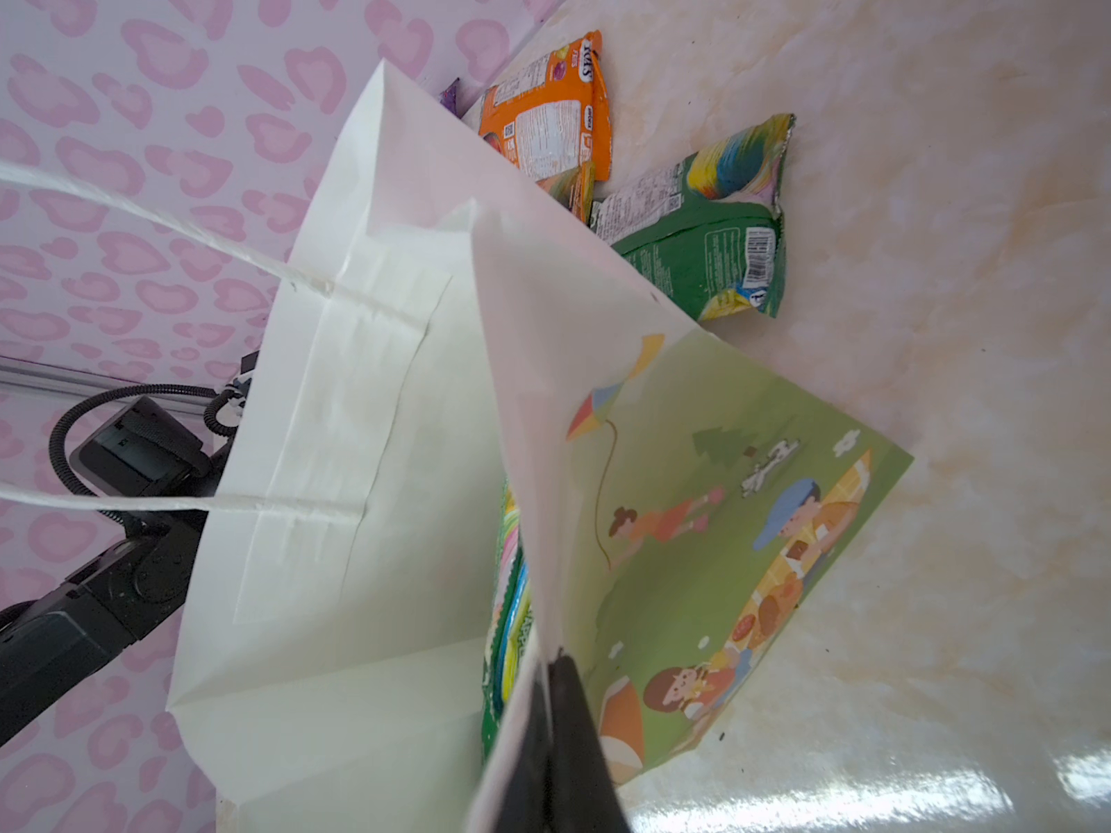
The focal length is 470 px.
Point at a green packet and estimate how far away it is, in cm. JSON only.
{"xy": [693, 221], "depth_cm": 30.8}
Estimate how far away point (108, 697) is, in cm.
65.7
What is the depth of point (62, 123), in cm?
47.6
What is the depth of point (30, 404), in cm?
71.6
